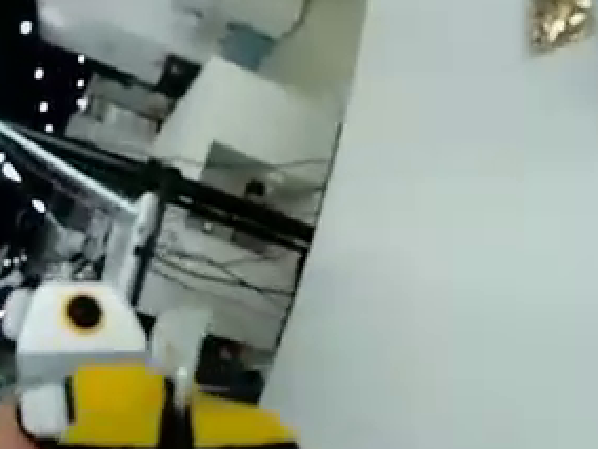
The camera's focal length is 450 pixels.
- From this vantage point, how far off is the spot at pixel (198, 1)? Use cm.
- It's about 343.4cm away.
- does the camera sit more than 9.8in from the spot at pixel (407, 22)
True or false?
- true
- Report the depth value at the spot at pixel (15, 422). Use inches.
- Roughly 7.4in from the viewpoint.
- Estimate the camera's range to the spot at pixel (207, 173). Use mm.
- It's 2012mm away.
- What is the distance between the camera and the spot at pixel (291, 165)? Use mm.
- Depth: 2015mm.
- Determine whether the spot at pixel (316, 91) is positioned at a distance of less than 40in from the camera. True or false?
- false
